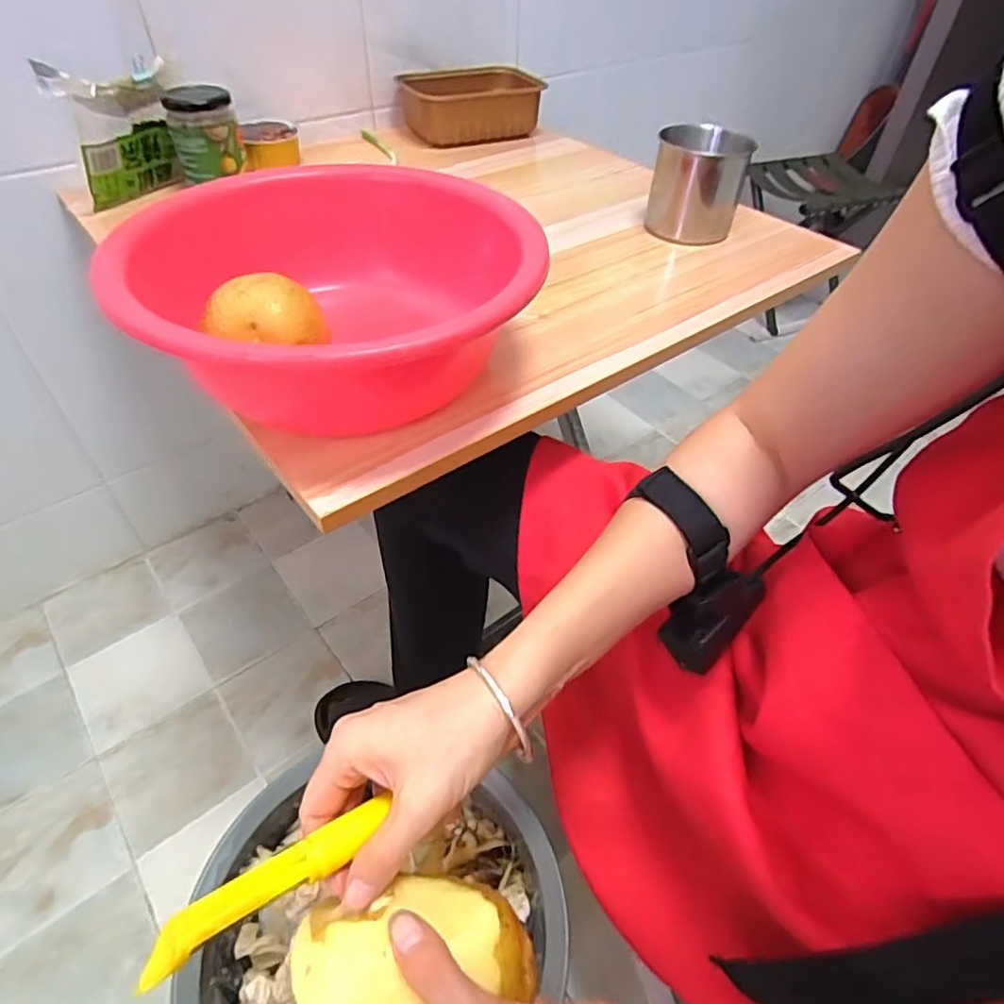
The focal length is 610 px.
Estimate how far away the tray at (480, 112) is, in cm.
80.4
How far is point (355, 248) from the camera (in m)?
0.370
